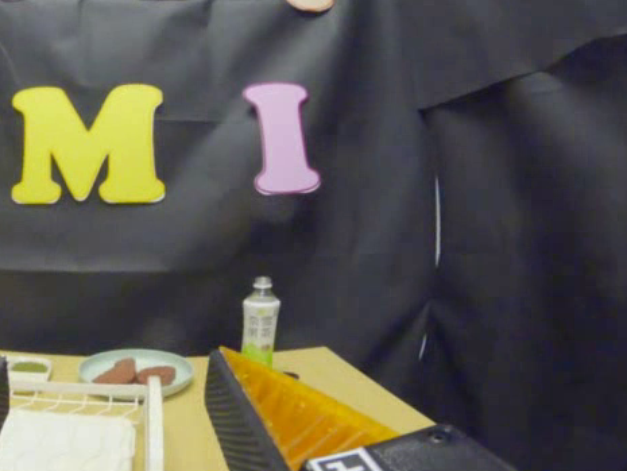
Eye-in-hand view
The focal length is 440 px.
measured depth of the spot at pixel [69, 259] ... 83.9 cm
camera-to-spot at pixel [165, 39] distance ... 92.6 cm
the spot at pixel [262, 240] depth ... 101.8 cm
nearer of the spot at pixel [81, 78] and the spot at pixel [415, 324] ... The spot at pixel [81, 78]
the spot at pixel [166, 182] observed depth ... 93.4 cm
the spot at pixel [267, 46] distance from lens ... 103.7 cm
